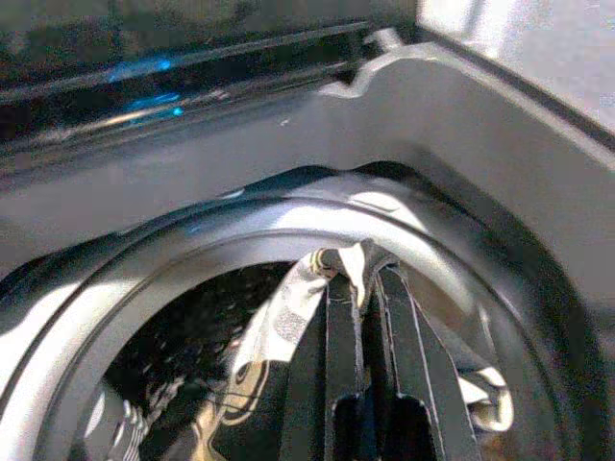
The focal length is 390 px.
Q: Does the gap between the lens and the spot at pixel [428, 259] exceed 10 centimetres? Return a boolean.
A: true
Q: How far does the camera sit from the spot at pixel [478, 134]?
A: 26.2 centimetres
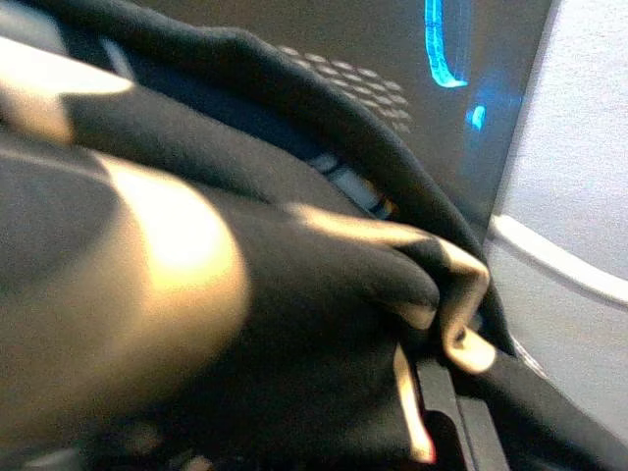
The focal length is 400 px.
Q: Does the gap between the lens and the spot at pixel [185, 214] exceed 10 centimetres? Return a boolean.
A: false
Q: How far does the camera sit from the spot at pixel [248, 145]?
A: 6.9 centimetres
